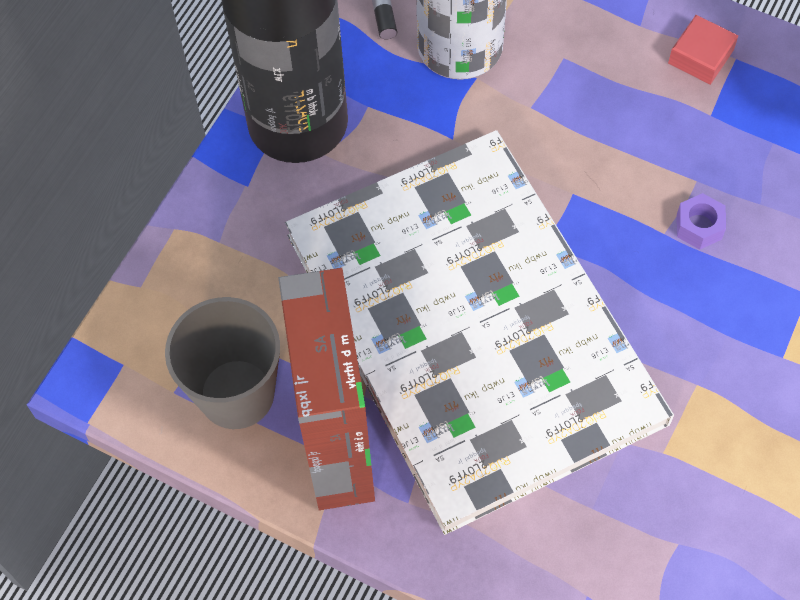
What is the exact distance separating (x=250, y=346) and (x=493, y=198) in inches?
8.06

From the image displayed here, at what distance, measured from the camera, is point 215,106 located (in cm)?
222.5

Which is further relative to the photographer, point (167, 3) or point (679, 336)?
point (167, 3)

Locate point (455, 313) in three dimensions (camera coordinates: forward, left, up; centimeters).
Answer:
(99.1, -3.8, -0.9)

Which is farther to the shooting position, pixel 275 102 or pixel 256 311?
pixel 275 102

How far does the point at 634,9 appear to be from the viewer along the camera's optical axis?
112.5 centimetres

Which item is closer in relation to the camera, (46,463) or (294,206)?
(294,206)

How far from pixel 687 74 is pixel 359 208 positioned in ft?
0.912

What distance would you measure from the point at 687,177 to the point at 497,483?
283 millimetres

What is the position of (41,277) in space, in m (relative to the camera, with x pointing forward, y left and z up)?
(1.560, 0.388, 0.024)

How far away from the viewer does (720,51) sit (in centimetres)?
108.0

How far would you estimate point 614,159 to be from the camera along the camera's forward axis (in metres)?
1.066

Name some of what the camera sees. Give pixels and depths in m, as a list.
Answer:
- cup (225,360): 0.992 m
- box (328,387): 0.806 m

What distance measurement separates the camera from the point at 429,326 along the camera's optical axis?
0.987 metres

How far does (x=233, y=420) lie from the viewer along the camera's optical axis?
3.126 ft

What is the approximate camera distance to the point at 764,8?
2.287 m

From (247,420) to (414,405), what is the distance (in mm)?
112

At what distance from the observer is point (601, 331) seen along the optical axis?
983 millimetres
